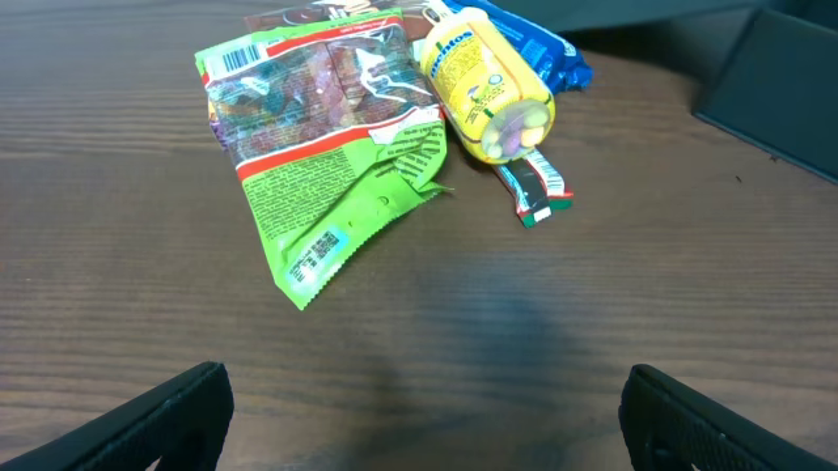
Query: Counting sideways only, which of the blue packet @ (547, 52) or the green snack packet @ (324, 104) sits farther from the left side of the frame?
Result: the blue packet
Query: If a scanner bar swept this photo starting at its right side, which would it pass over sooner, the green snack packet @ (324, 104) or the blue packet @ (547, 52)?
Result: the blue packet
